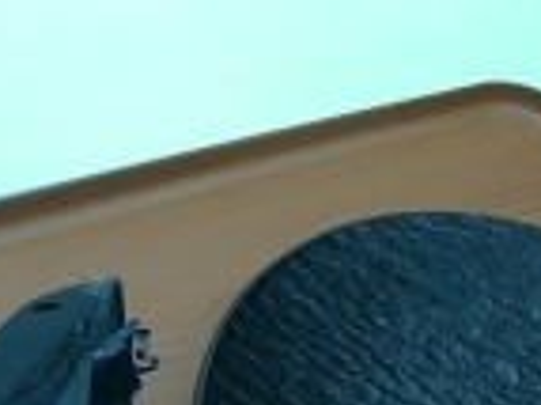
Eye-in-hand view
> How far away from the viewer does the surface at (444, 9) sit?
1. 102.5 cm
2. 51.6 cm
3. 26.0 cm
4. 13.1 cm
2
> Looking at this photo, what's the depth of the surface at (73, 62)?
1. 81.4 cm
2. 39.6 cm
2
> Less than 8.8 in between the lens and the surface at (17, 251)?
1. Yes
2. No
2
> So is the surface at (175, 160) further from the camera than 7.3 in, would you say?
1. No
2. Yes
2
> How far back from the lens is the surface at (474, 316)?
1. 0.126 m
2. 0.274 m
2
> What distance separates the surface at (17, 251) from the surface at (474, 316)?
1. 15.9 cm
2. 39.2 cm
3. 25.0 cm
1
